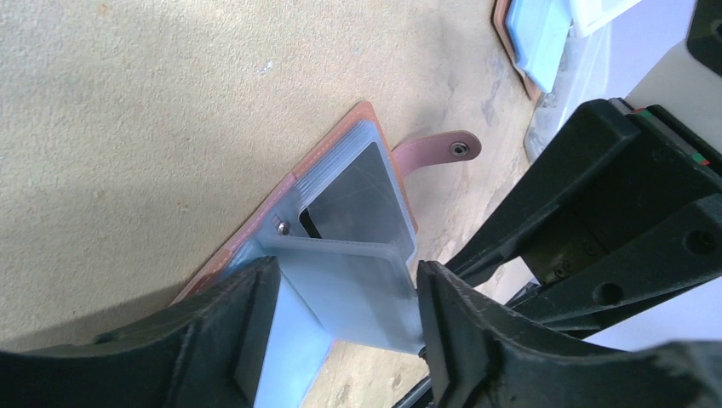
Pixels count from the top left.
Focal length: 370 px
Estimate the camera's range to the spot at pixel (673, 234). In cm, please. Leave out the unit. 11.8
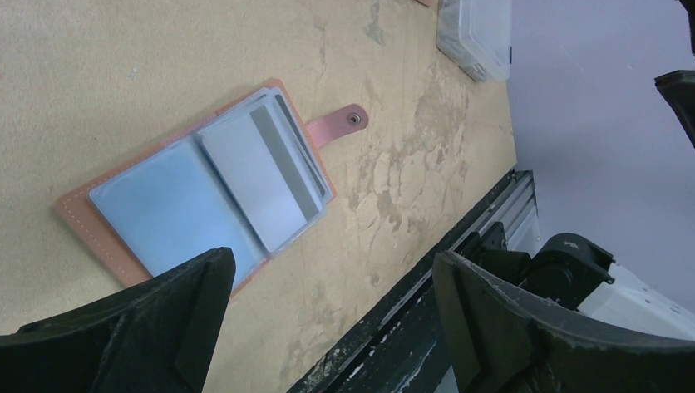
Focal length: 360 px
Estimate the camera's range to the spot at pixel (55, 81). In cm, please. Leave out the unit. 17.0
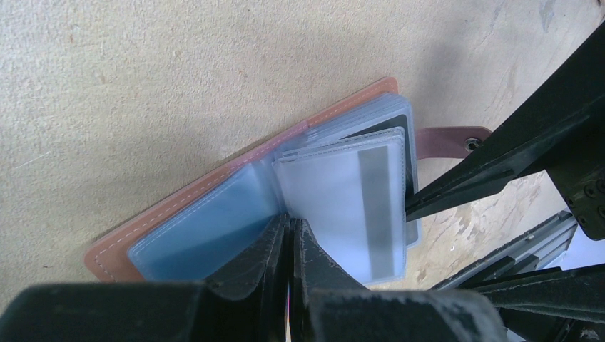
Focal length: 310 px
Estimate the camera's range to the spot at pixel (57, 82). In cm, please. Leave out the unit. 8.8
